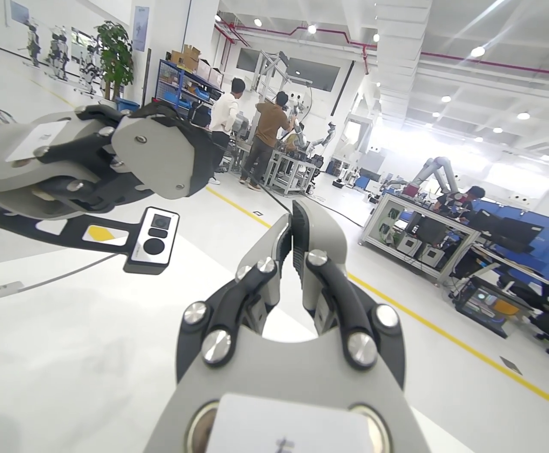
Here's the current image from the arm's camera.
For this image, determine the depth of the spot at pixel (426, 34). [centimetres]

376.0 cm

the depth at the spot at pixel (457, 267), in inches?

103.9 in

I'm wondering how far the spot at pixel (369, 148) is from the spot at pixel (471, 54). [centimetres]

273.5 cm

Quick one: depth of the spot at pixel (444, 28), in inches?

137.5 in

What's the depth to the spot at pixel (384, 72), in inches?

174.4 in

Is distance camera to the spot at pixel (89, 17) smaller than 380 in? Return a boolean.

True

